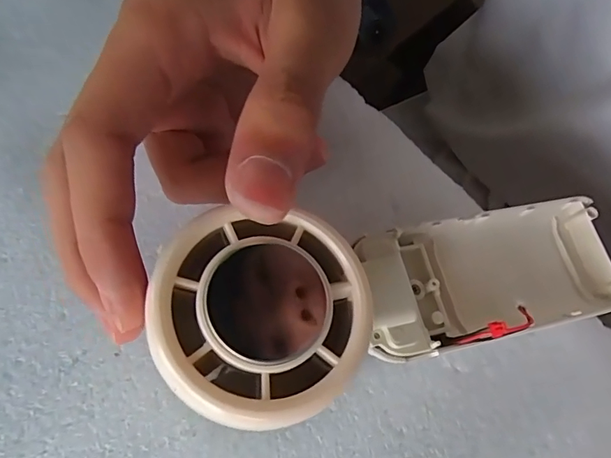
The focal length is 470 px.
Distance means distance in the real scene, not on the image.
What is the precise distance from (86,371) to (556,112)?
0.25 metres

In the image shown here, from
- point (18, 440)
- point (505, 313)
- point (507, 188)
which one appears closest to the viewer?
point (18, 440)

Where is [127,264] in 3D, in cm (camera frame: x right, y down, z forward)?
(-4.2, 0.8, 11.0)

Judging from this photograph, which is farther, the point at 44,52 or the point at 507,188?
the point at 507,188

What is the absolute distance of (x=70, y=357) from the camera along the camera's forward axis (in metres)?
0.15

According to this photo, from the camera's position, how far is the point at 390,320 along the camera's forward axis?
5.51 inches

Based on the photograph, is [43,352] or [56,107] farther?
[56,107]

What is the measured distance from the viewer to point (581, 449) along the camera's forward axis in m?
0.16

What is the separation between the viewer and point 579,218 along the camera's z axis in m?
0.18

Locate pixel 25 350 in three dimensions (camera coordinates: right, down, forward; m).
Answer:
(-0.092, 0.040, 0.150)

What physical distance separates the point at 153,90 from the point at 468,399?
0.459ft

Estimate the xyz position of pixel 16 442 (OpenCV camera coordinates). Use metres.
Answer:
(-0.089, 0.066, 0.141)

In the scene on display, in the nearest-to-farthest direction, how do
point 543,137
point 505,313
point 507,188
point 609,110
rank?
point 505,313 → point 609,110 → point 543,137 → point 507,188

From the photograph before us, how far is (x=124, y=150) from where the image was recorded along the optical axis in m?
0.11

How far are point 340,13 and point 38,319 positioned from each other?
0.14 m

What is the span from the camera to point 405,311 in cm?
14.2

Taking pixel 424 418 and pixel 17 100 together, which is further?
pixel 17 100

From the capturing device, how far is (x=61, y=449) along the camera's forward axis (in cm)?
14.1

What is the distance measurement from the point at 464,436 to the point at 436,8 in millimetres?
592

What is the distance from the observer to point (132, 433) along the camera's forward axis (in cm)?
14.5

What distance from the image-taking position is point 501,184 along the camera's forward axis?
0.32 metres

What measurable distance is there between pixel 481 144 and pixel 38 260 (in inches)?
10.52

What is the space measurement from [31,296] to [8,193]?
0.137 ft
